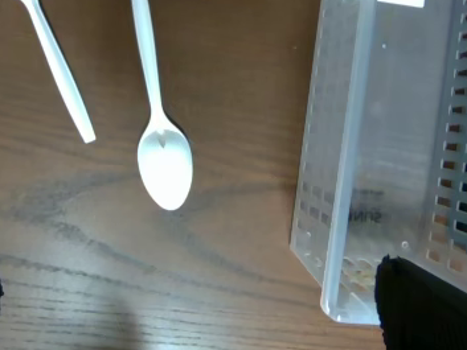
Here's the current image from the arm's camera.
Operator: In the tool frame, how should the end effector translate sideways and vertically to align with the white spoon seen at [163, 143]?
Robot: Left by 0.5 inches / down by 2.7 inches
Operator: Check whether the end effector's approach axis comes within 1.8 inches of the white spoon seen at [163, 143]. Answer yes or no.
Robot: No
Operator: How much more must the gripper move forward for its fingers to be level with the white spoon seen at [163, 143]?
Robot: 7.7 inches
